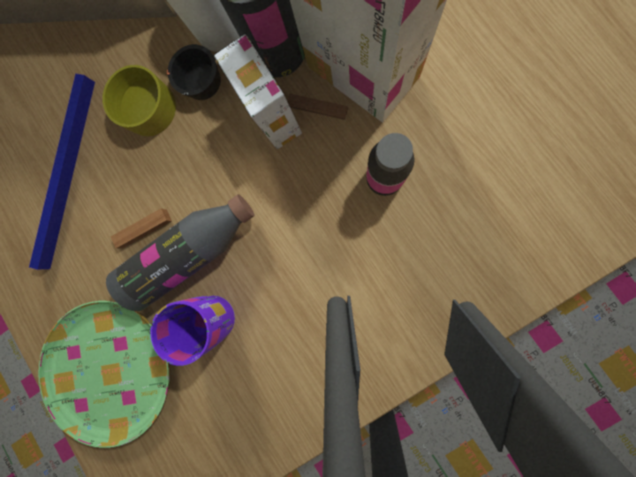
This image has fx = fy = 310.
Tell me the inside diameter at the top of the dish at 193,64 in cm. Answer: 5.1
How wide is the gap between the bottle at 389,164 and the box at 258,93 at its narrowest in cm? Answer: 8.9
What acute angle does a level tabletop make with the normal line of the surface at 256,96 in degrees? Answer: 90
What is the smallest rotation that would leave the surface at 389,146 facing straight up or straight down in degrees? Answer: 0
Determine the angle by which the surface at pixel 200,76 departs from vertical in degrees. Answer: 90
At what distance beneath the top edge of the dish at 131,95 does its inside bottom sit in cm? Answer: 2.5
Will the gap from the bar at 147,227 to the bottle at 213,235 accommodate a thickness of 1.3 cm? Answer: yes
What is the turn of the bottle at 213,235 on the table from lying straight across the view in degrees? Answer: 34
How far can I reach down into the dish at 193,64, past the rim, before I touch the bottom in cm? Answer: 2.1
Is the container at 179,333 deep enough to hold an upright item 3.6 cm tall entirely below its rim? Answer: yes
